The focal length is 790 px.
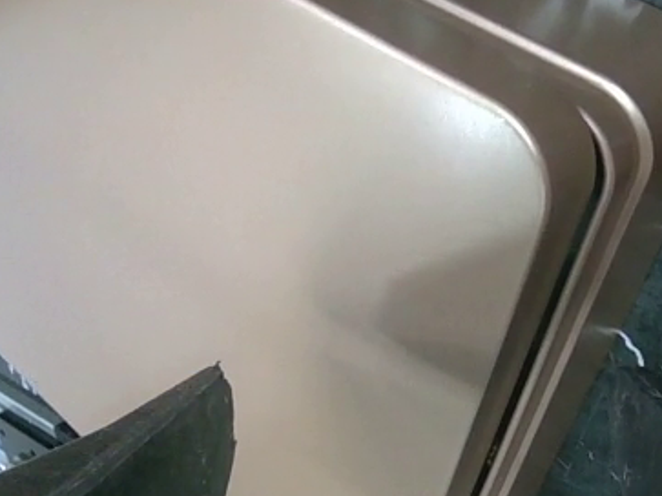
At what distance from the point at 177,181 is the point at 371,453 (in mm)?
76

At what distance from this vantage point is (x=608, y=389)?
221mm

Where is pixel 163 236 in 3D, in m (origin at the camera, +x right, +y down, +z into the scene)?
(-0.040, -0.003, 0.202)

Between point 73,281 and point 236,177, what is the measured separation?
0.321 ft

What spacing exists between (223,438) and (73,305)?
126 millimetres

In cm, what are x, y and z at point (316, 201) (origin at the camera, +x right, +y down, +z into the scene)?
(-0.2, -0.9, 15.8)

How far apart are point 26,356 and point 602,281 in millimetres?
222

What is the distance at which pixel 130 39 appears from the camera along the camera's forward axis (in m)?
0.181

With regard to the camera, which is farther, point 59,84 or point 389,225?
point 59,84

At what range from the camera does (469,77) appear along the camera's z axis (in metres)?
0.127

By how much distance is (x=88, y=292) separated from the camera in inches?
9.63

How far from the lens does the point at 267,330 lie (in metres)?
0.187

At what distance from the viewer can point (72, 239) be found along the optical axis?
237 mm

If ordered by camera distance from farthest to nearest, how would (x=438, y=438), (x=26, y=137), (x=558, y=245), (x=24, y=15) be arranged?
(x=26, y=137), (x=24, y=15), (x=438, y=438), (x=558, y=245)

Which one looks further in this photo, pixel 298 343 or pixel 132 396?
pixel 132 396

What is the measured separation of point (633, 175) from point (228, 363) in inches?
4.45

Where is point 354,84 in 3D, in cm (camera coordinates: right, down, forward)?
(0.5, -2.8, 14.0)

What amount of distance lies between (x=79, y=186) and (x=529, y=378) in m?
0.132

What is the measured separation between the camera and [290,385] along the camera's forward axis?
0.189m

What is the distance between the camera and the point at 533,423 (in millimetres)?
178

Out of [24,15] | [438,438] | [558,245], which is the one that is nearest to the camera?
[558,245]

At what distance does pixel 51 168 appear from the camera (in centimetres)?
23.0

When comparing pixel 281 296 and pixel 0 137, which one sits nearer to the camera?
pixel 281 296
